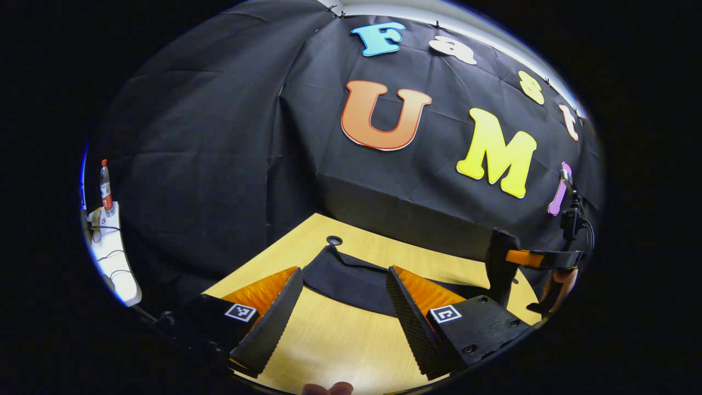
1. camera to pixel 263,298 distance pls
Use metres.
~0.086 metres
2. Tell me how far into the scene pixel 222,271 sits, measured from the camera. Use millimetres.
~602 millimetres
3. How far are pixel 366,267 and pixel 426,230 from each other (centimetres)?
~30.0 centimetres
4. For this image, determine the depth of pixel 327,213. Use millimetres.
~705 millimetres
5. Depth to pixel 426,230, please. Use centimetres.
~59.4 centimetres
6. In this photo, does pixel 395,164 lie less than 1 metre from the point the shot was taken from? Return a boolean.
True
